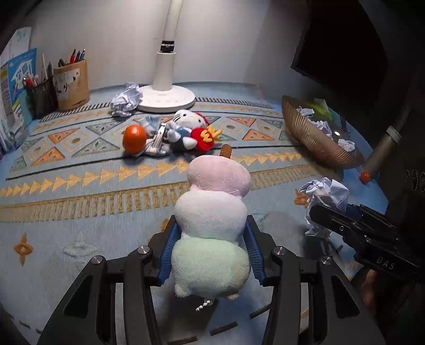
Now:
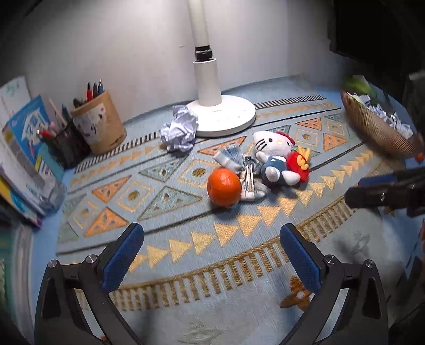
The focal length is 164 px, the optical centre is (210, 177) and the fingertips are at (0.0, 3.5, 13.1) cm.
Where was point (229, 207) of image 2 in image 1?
[133, 155]
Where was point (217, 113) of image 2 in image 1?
[161, 96]
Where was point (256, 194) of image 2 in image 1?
[159, 152]
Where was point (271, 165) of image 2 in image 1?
[175, 130]
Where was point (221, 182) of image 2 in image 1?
[130, 133]
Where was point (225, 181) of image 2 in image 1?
[133, 133]
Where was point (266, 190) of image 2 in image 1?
[168, 150]
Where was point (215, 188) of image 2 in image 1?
[125, 137]
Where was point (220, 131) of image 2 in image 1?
[156, 108]
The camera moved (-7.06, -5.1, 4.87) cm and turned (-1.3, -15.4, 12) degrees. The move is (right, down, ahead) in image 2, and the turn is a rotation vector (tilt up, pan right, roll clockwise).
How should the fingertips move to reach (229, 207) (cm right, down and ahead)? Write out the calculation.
Match in image 1: (133, 155)
Lens distortion: too large to triangulate
Depth ≈ 17.4 cm
Right of the camera = (x - centre x) × depth / focal length = (229 - 210) × 17.4 / 164 = 2.0 cm
Down from the camera = (y - centre y) × depth / focal length = (207 - 177) × 17.4 / 164 = 3.2 cm
From the fingertips = (right, down, depth) - fingertips = (2.0, 3.2, 17.4) - (0.0, 3.5, 13.1) = (2.0, -0.3, 4.3) cm
Between the fingers? no
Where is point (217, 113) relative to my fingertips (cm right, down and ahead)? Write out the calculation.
Match in image 1: (161, 96)
Lens distortion: too large to triangulate
Depth ≈ 29.7 cm
Right of the camera ≈ 1.3 cm
Down from the camera ≈ -12.3 cm
From the fingertips = (right, down, depth) - fingertips = (1.3, -12.3, 29.7) - (0.0, 3.5, 13.1) = (1.3, -15.8, 16.6) cm
Between the fingers? no
